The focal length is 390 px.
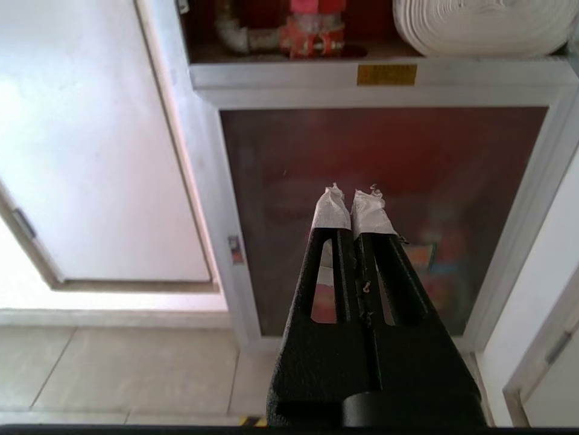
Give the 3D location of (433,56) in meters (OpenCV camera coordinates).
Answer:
(0.222, -0.247, 0.581)

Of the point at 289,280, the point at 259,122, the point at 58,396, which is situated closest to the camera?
the point at 259,122

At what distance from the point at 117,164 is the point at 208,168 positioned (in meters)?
0.40

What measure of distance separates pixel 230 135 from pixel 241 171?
7.5cm

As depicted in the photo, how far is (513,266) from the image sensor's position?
81.7 centimetres

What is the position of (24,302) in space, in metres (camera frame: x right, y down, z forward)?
(-0.909, 0.294, 1.396)

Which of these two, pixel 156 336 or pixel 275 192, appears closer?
pixel 275 192

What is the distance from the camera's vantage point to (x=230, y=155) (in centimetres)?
71.8

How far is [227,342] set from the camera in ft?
4.37

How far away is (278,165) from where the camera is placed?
28.44 inches

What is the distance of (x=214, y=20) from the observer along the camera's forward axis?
661 millimetres

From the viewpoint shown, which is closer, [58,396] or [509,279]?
[509,279]

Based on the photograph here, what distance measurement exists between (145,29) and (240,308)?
0.66 meters

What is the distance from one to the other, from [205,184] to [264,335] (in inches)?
20.09

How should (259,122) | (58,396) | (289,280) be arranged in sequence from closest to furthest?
(259,122) → (289,280) → (58,396)

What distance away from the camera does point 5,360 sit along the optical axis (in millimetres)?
1353

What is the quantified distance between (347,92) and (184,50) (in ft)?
0.85

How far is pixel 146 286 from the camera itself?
4.303ft

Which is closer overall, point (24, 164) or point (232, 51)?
point (232, 51)

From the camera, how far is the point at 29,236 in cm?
121.6

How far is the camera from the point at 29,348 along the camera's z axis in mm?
1380

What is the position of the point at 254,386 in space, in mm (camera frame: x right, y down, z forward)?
(-105, 524, 1213)

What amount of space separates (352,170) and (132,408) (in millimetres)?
1010
